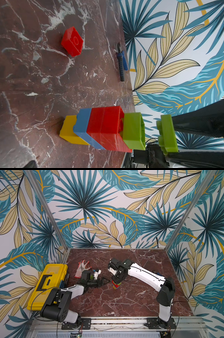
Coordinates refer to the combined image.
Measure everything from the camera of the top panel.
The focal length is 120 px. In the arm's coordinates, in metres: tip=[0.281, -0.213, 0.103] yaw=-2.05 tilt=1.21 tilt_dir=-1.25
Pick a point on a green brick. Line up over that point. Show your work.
Green brick: pixel (167, 133)
Spot straight below the gripper: (28, 155)
Offset right in the image: about 0.043 m
Offset up in the image: about 0.022 m
Image right, in the arm's axes = (cos(yaw), sin(yaw)) = (cos(-2.05), sin(-2.05)) = (-0.461, -0.887)
Image up, in the arm's axes = (-sin(yaw), cos(yaw)) = (0.887, -0.461)
Move = offset right * image right + offset up * image up = 0.043 * (-0.461, -0.887) + 0.022 * (0.887, -0.461) = (0.000, -0.048) m
New position = tip + move = (0.281, -0.213) + (0.000, -0.048) = (0.281, -0.261) m
Length of the move = sqrt(0.000^2 + (-0.048)^2) = 0.048 m
Lined up already (within 0.02 m)? 0.048 >= 0.02, so no
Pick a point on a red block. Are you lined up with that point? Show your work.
Red block: pixel (101, 128)
Spot straight below the gripper: (28, 155)
Offset right in the image: about 0.029 m
Offset up in the image: about 0.027 m
Image right, in the arm's axes = (cos(yaw), sin(yaw)) = (cos(-2.05), sin(-2.05)) = (-0.461, -0.887)
Image up, in the arm's axes = (-sin(yaw), cos(yaw)) = (0.887, -0.461)
Move = offset right * image right + offset up * image up = 0.029 * (-0.461, -0.887) + 0.027 * (0.887, -0.461) = (0.011, -0.038) m
New position = tip + move = (0.281, -0.213) + (0.011, -0.038) = (0.292, -0.251) m
Length of the move = sqrt(0.011^2 + (-0.038)^2) = 0.040 m
Lined up (within 0.02 m)? 0.040 >= 0.02, so no
